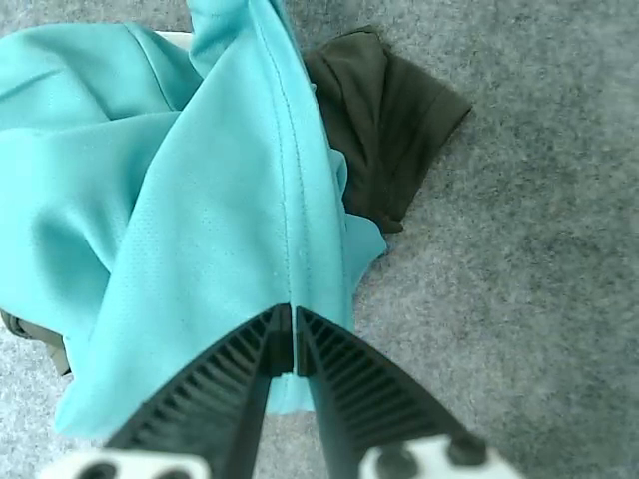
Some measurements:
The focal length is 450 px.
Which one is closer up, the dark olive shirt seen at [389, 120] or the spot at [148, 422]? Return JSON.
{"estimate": "spot at [148, 422]"}
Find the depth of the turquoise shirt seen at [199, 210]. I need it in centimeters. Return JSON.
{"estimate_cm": 13.9}
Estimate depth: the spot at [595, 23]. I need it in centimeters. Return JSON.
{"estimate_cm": 24.0}
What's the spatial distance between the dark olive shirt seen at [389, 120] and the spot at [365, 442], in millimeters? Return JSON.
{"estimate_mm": 203}
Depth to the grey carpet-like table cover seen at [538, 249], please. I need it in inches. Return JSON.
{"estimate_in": 9.9}
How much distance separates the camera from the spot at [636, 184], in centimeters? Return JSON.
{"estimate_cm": 24.2}
